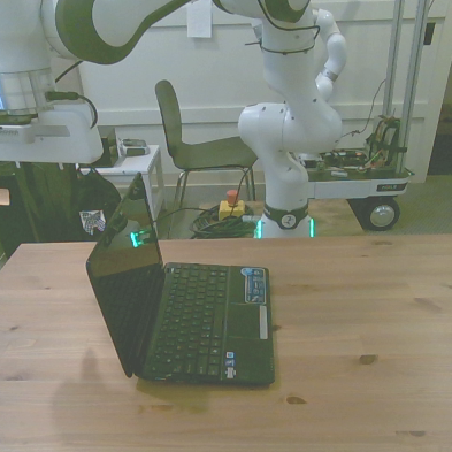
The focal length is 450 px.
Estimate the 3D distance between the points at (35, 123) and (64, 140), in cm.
5.0
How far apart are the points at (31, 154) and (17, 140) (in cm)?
2.7
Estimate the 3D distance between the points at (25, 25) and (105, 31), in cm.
10.7
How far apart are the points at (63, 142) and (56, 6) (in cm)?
16.7
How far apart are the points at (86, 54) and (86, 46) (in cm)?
1.2
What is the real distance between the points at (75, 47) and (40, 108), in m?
0.104
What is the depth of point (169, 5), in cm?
62.2
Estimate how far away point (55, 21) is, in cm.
56.8
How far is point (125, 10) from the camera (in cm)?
56.7
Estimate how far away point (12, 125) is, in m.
0.653
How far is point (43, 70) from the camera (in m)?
0.607
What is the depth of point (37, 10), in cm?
58.9
